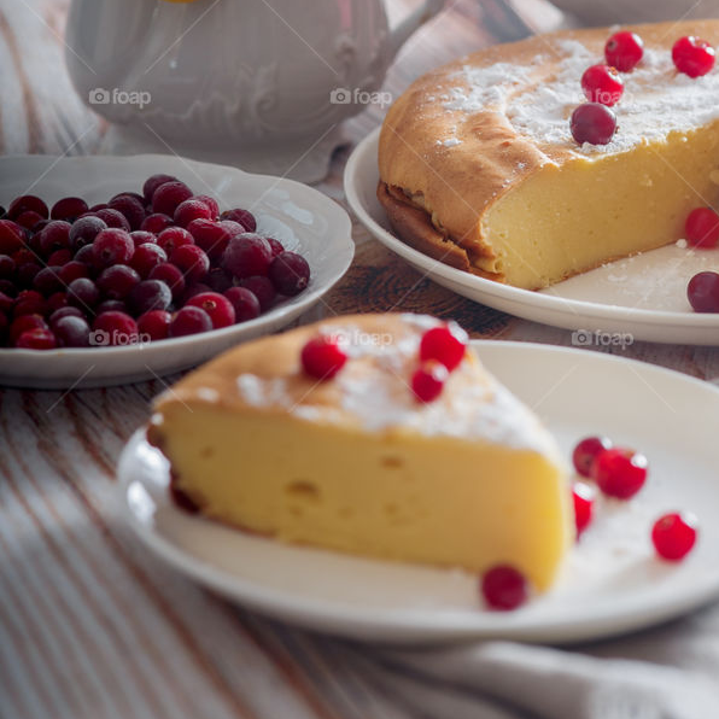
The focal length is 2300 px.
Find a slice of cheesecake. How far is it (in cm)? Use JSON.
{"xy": [368, 452], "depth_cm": 54.3}
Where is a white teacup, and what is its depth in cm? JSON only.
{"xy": [263, 21], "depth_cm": 72.3}
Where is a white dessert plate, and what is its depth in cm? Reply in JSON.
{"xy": [600, 571], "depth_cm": 54.7}
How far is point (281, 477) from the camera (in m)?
0.547
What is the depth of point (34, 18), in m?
0.853
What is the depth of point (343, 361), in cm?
55.8
